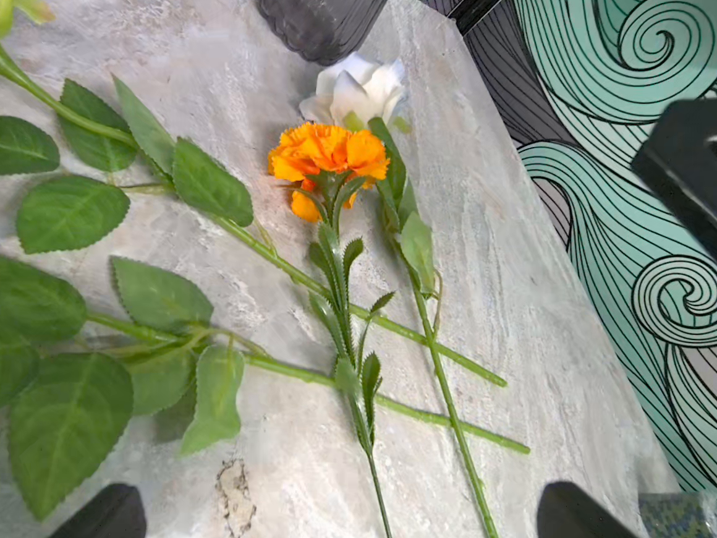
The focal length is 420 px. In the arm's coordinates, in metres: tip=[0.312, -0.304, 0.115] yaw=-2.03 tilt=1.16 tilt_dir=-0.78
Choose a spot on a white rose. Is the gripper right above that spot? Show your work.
White rose: pixel (357, 86)
Spot straight below the gripper: (181, 528)
Gap right in the image ~ 0.049 m
Gap up in the image ~ 0.245 m
Image right, in the arm's axes = (cos(yaw), sin(yaw)) = (cos(-2.03), sin(-2.03)) = (-0.443, -0.896)
Image up, in the arm's axes = (-sin(yaw), cos(yaw)) = (0.896, -0.443)
Move = gap right * image right + gap up * image up = 0.049 * (-0.443, -0.896) + 0.245 * (0.896, -0.443) = (0.198, -0.152) m
Goal = tip + move = (0.312, -0.304) + (0.198, -0.152) = (0.510, -0.456) m
Distance to move = sqrt(0.198**2 + (-0.152)**2) = 0.250 m
Lined up (within 0.02 m)? 0.250 >= 0.02, so no
